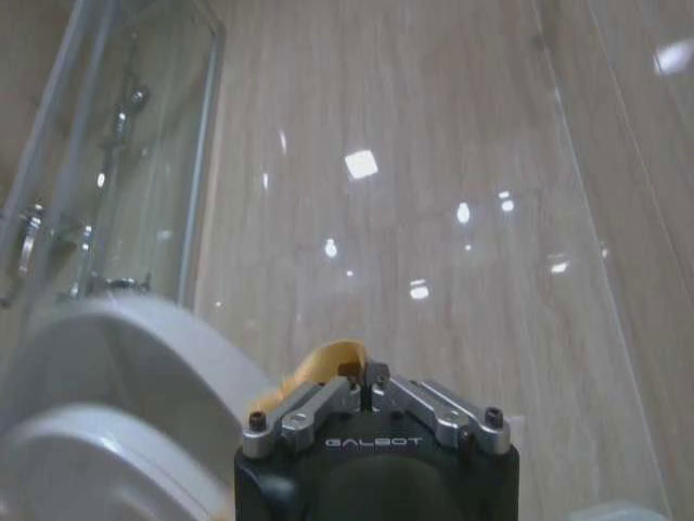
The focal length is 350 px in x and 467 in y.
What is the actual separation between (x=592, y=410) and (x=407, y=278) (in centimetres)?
40.7

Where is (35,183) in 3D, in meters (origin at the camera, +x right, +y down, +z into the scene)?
(-0.742, -0.140, 0.819)

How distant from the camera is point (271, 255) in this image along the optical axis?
1.011 meters

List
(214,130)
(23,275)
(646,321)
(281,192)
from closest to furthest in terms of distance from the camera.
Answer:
(646,321), (23,275), (281,192), (214,130)

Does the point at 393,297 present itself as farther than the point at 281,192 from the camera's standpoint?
No

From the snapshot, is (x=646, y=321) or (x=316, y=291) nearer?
(x=646, y=321)

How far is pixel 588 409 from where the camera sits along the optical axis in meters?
0.636

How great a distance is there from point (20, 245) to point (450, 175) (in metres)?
0.997

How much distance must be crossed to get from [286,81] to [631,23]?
96.2 cm

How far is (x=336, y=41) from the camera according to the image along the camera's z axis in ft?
3.801

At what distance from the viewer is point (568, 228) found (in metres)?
0.733

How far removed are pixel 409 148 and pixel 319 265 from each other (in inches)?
13.14

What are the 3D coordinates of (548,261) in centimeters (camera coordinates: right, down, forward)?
(41.0, -0.5, 73.2)

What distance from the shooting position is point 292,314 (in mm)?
926

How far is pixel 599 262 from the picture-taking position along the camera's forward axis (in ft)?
2.279

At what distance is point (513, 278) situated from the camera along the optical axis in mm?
750

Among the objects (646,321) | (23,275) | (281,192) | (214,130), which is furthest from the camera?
(214,130)

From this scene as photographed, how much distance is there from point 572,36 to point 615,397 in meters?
0.524

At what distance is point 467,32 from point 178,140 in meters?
1.035

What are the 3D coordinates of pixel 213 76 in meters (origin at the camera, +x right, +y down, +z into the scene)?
(-0.524, -0.534, 1.335)

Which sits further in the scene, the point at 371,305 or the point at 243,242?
the point at 243,242

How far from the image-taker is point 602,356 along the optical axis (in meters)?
0.649

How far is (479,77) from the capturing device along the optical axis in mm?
919
